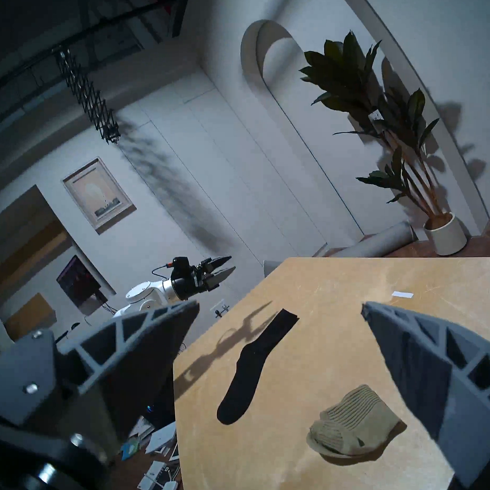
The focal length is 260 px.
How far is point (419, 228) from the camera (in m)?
1.911
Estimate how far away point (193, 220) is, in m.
2.442
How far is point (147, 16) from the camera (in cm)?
334.4
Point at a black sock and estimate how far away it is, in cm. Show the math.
Pixel: (257, 367)
Edges: (220, 421), (284, 309)
Span in pixels = √((284 - 220)² + (421 - 309)²) = 129 px
Physical span ≈ 28.0 cm
Depth = focal length · physical span / span in pixels = 260 · 28.0 / 129 = 56.4 cm
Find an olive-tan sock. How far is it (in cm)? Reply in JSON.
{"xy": [352, 427], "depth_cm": 27.8}
